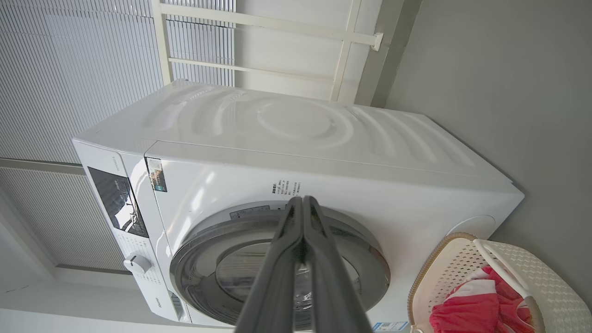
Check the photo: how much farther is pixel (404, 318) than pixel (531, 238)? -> around 26.0 cm
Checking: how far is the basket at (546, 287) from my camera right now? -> around 29.1 cm
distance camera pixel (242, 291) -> around 55.2 cm
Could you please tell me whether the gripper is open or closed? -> It looks closed.
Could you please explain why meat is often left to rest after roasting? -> Resting helps the meat hold on to its juices, so it stays moist when it is sliced.
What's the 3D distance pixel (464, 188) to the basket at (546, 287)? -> around 16.6 cm
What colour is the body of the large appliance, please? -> White.
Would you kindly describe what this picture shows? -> The picture, which appears turned on its side, shows a white front-loading washing machine beside a light-coloured basket holding red and pink fabric, with a dark gripper in the foreground.
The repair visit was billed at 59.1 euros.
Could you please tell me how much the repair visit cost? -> The repair visit cost 59.1 euros.
